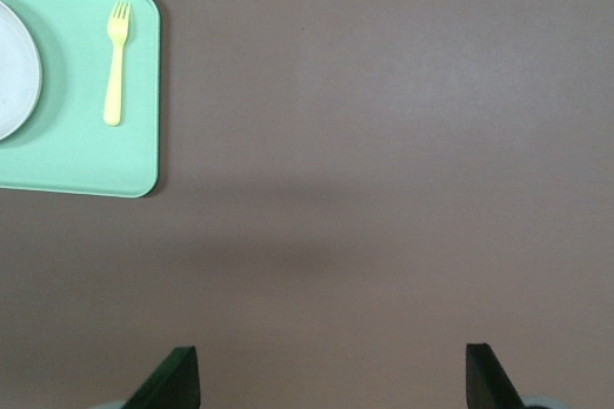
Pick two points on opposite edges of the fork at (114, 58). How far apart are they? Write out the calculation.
Actual size ≈ 15.6 cm
Endpoints: (109, 124), (120, 1)
Size in pixels = √((120 - 109)² + (124 - 1)²) = 123 px
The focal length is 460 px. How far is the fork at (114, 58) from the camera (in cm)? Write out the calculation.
Depth = focal length · actual size / size in pixels = 460 · 15.6 / 123 = 58.3 cm
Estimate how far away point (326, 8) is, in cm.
56.7
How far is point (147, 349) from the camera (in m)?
0.64
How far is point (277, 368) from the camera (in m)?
0.64
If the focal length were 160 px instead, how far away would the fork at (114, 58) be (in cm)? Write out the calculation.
Depth = focal length · actual size / size in pixels = 160 · 15.6 / 123 = 20.3 cm
